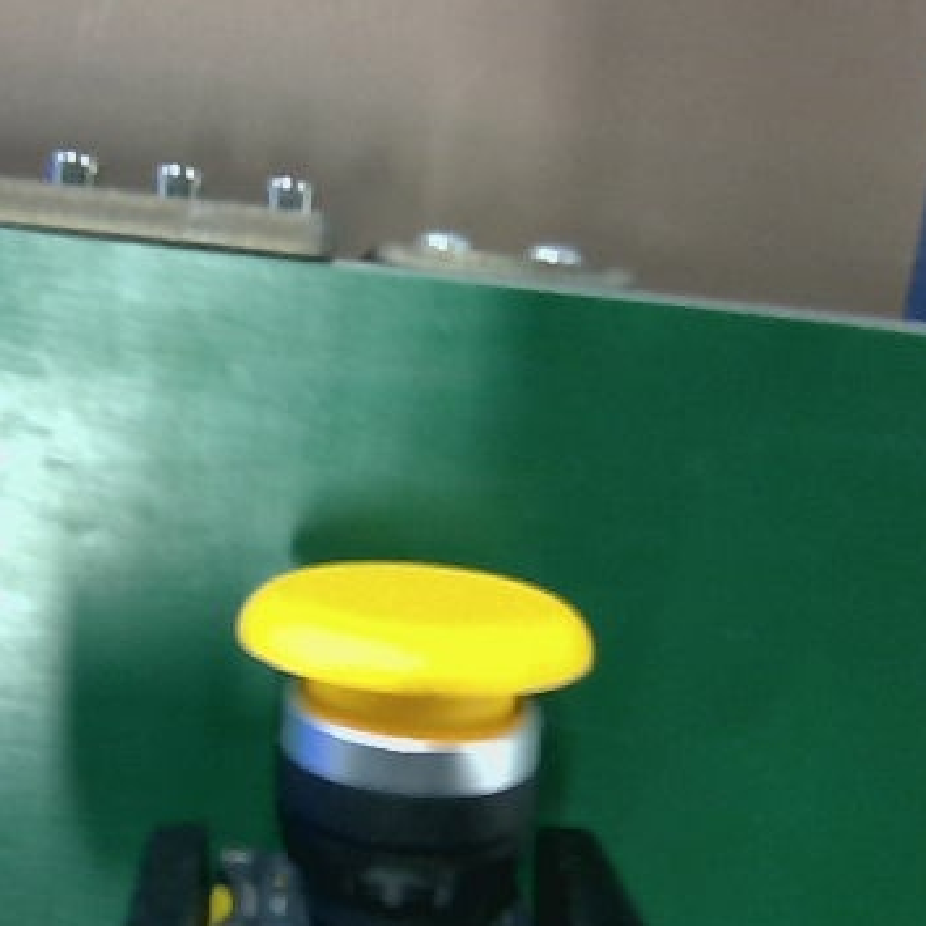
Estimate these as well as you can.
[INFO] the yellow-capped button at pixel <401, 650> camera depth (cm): 13.1
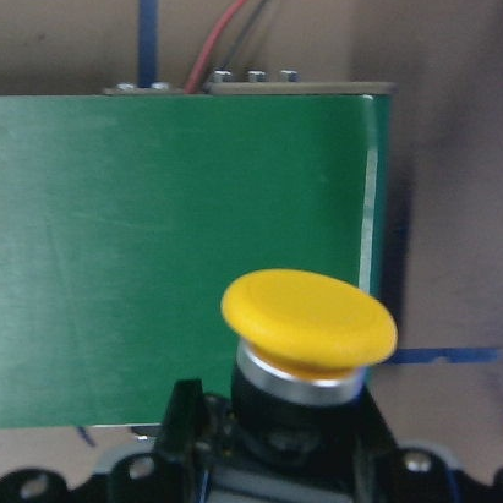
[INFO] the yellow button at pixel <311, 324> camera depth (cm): 12.7
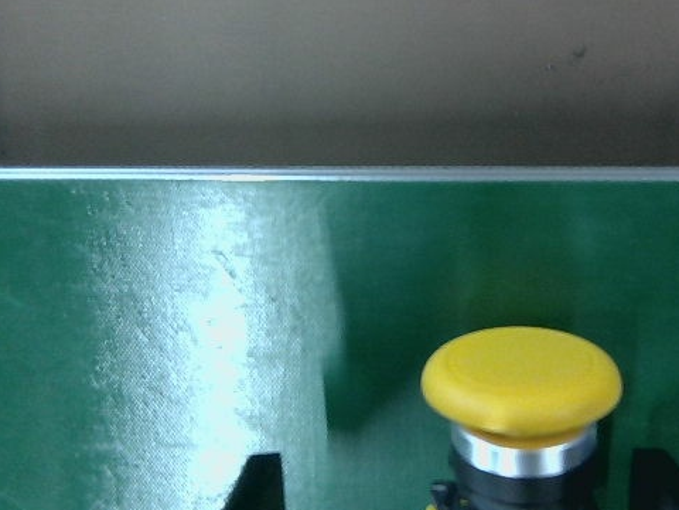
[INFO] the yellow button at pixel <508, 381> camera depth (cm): 13.2
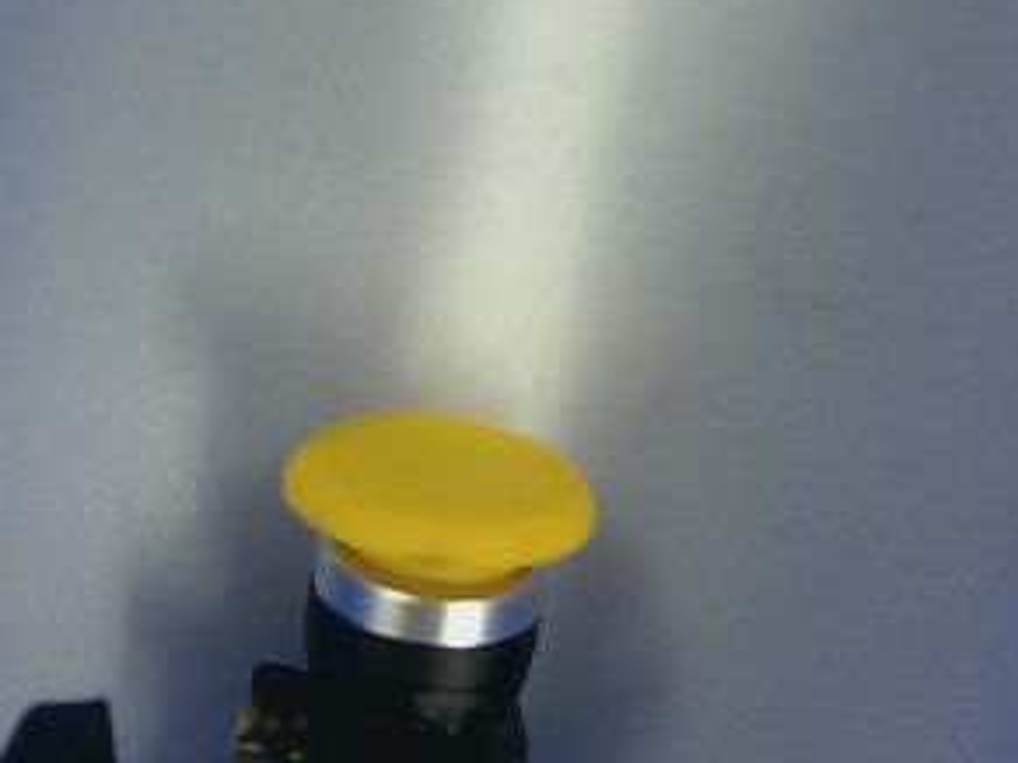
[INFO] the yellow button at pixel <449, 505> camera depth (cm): 19.9
